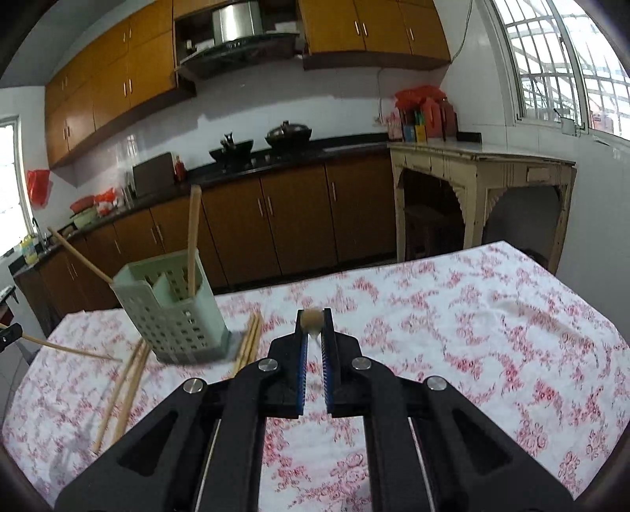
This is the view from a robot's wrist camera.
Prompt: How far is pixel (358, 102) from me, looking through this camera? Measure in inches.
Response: 65.0 in

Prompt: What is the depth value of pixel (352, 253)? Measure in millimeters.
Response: 1600 mm

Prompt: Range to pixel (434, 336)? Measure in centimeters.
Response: 28.1 cm

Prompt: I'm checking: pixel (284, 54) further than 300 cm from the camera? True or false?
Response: false

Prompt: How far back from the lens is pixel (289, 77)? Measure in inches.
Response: 59.6 in

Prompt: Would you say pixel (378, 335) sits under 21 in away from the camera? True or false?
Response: true

